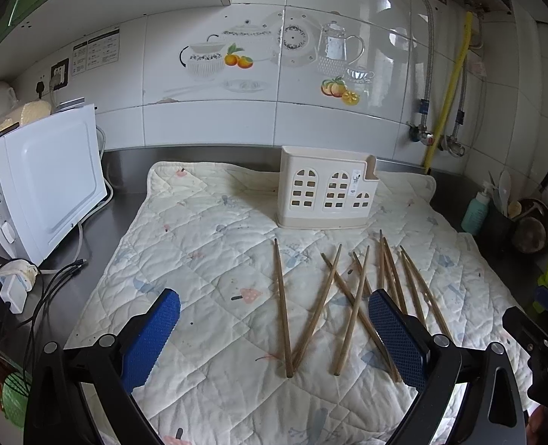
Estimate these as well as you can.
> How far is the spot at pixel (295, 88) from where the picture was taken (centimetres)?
It's 47.3 cm away.
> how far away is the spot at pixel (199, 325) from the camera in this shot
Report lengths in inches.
Around 9.6 in.
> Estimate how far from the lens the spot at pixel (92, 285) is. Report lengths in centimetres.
27.4 cm or so.
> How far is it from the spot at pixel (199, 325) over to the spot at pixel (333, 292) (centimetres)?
18.4 cm
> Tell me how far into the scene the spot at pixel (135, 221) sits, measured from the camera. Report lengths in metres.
It's 0.416 m away.
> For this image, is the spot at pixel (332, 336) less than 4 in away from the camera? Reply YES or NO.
NO
